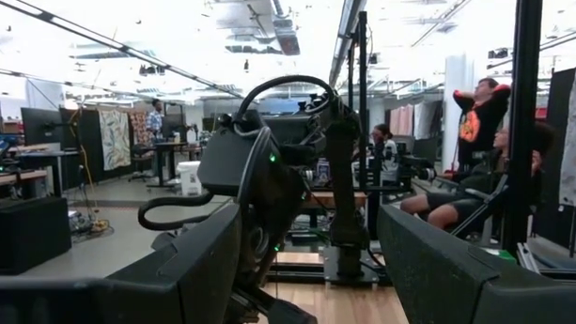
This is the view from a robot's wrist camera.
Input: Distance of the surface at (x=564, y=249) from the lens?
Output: About 2.862 m
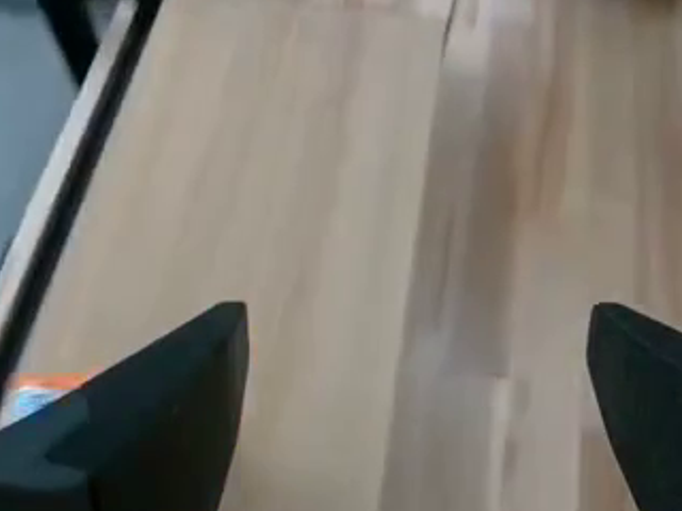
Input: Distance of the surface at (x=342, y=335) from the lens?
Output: About 0.379 m
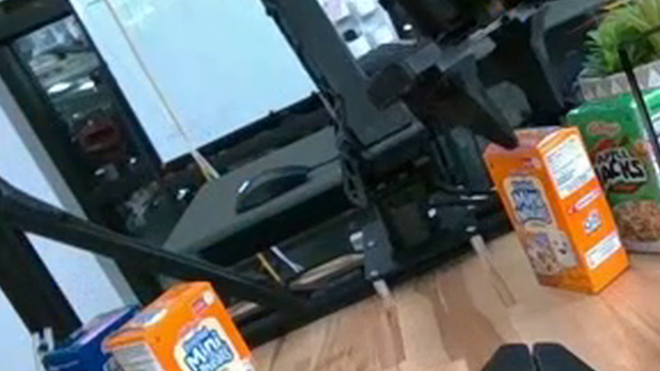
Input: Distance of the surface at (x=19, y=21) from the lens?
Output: About 3.032 m
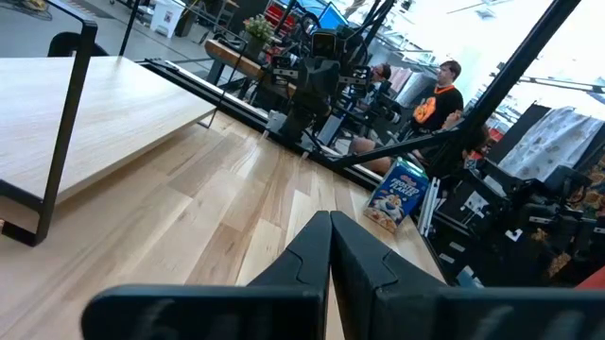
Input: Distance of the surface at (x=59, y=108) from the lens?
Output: About 0.324 m
